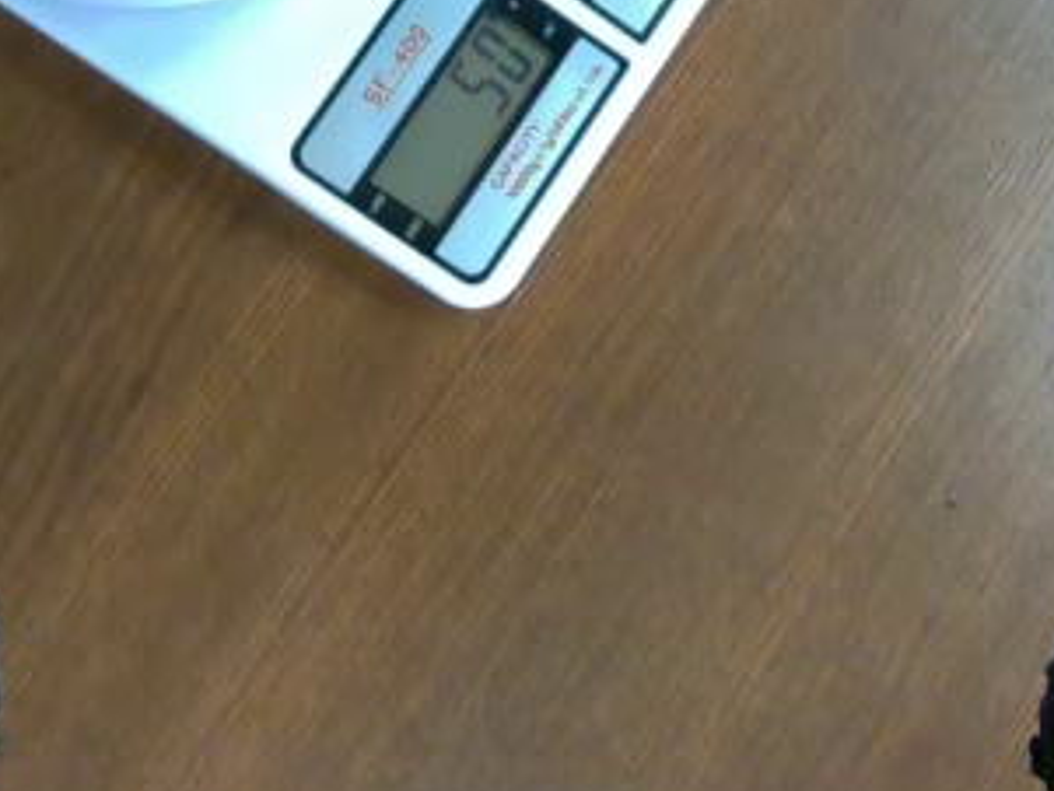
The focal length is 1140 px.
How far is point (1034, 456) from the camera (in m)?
0.29
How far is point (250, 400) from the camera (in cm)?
28.6
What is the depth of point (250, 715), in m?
0.28
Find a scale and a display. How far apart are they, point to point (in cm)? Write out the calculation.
Scale: at (414, 78), depth ≈ 27.6 cm
Display: at (502, 61), depth ≈ 27.9 cm
Offset across the image ≈ 2.2 cm
Depth offset = 27.9 − 27.6 = 0.3 cm
Distance = √(offset across the image² + depth offset²) = √(2.2² + 0.3²) = 2.2 cm
